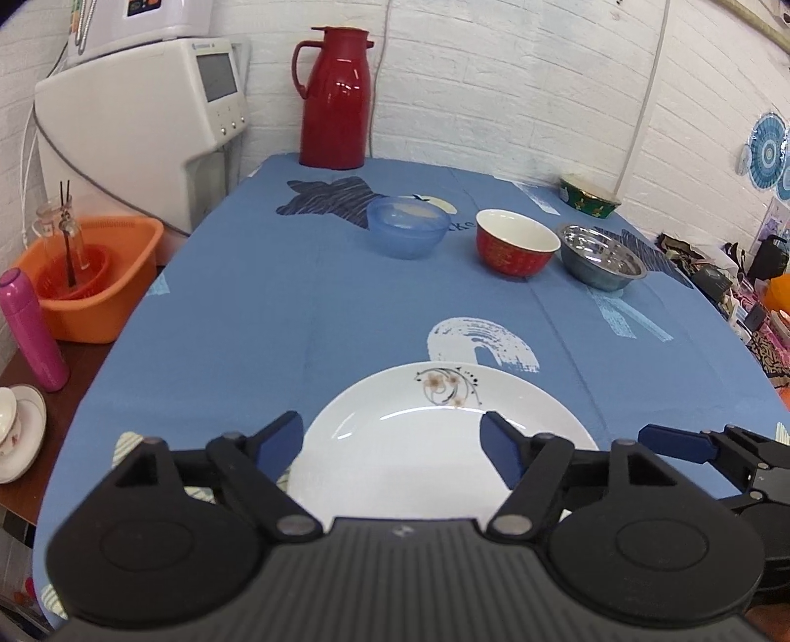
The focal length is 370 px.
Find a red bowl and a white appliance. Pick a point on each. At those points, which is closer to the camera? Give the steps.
Red bowl: pixel (516, 247), depth ≈ 37.8 cm
White appliance: pixel (138, 134), depth ≈ 44.4 cm
Compare the depths: 37.8 < 44.4
Closer: red bowl
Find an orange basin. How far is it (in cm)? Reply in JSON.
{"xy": [98, 320], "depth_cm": 40.5}
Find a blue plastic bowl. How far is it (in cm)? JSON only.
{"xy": [408, 232], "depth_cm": 38.2}
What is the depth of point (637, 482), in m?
0.076
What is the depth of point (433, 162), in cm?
78.5
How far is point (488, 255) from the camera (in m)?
0.410
